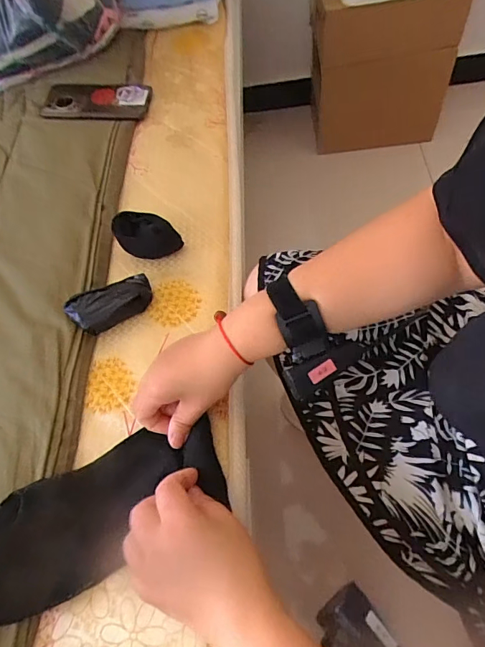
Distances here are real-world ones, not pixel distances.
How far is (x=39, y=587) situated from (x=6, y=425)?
153 mm

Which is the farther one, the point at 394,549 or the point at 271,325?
the point at 394,549

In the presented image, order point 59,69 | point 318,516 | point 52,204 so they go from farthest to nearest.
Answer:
1. point 318,516
2. point 59,69
3. point 52,204

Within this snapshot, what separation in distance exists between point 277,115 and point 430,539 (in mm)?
1100

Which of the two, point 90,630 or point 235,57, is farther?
point 235,57

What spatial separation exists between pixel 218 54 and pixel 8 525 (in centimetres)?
71.2

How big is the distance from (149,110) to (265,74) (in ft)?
1.904

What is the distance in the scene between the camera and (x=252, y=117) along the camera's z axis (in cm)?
118.5

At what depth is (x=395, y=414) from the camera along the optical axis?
0.450 m

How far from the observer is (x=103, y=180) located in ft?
1.896

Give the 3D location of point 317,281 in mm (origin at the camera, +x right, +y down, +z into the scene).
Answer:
(62, -35, 359)

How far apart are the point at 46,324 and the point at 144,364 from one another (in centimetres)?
12.4

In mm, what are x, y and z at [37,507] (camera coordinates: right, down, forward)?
(-180, 161, 380)

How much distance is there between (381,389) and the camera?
45.9 centimetres

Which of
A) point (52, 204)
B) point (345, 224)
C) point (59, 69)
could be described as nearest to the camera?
point (52, 204)

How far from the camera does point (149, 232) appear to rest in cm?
52.3

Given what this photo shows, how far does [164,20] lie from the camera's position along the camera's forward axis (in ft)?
2.370

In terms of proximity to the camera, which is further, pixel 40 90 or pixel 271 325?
pixel 40 90

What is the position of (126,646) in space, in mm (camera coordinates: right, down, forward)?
(-91, 255, 342)

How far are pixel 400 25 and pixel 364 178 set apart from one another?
0.360 metres

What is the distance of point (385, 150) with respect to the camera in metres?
1.102

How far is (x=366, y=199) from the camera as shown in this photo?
119.5cm

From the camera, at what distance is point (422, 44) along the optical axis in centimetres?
92.5
